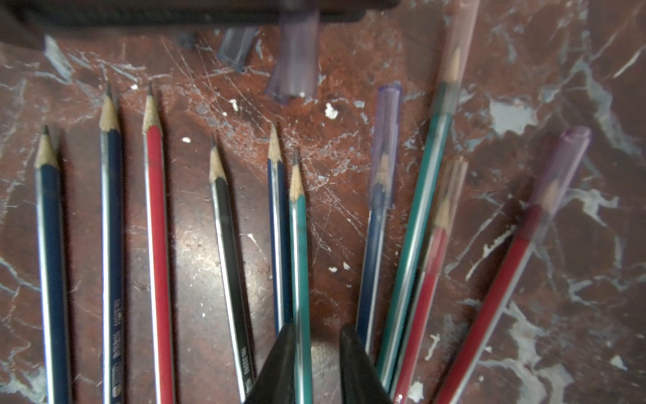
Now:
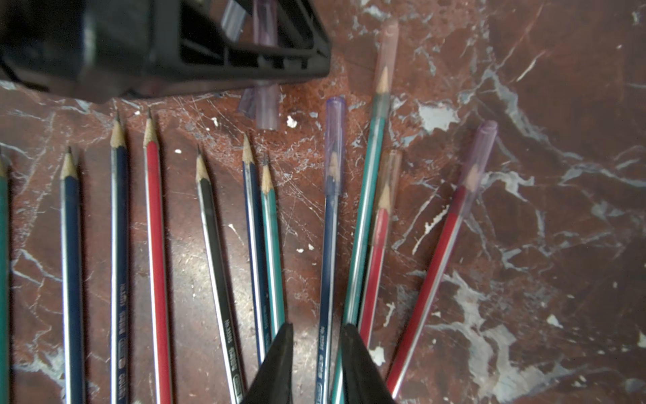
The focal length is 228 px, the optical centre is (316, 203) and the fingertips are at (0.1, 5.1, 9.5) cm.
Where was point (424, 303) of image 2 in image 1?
[479, 339]
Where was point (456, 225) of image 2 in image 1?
[526, 252]
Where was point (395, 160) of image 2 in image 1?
[461, 169]
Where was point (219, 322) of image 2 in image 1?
[233, 347]
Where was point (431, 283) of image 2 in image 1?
[489, 317]
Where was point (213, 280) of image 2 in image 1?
[227, 299]
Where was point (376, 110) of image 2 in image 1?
[442, 104]
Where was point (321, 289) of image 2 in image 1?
[357, 317]
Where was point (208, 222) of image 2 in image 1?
[224, 231]
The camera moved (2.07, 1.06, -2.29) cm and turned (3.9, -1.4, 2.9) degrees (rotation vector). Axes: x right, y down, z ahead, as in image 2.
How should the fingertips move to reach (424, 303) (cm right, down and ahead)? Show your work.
Same point in image 1: (479, 339)
Lens distortion: small
Corrected for the turn = (479, 339) rotated by (-3.9, 1.4, -2.9) degrees = (503, 355)
Shift in x = 503 - 424 = 79 px
Pixels from centre = 503 - 316 = 187 px
Depth = (focal length * move right - pixels from centre * move ahead) / shift = (228 * 2.07 - 187 * (-2.29)) / 79 = (471.96 - (-428.23)) / 79 = 900.19 / 79 = 11.4 cm
Right of the camera ≈ 5.4 cm
Down from the camera ≈ 4.7 cm
From the fingertips = (right, down, depth) - fingertips = (5.4, 4.7, 11.4) - (0.1, 5.1, 9.5) = (5.3, -0.4, 1.9) cm
Between the fingers? no
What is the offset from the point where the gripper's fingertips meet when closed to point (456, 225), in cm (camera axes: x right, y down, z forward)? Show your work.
Same point in image 1: (526, 252)
Lens distortion: small
Corrected for the turn = (526, 252) rotated by (-3.9, 1.4, -2.9) degrees = (543, 259)
Shift in x = 543 - 456 = 87 px
Pixels from centre = 543 - 316 = 227 px
Depth = (focal length * move right - pixels from centre * move ahead) / shift = (228 * 2.07 - 227 * (-2.29)) / 87 = (471.96 - (-519.83)) / 87 = 991.79 / 87 = 11.4 cm
Right of the camera = (x - centre x) * depth / focal length = (456 - 316) * 11.4 / 228 = 7.0 cm
Down from the camera = (y - centre y) * depth / focal length = (225 - 203) * 11.4 / 228 = 1.1 cm
From the fingertips = (right, down, depth) - fingertips = (7.0, 1.1, 11.4) - (0.1, 5.1, 9.5) = (6.9, -4.0, 1.9) cm
Between the fingers? no
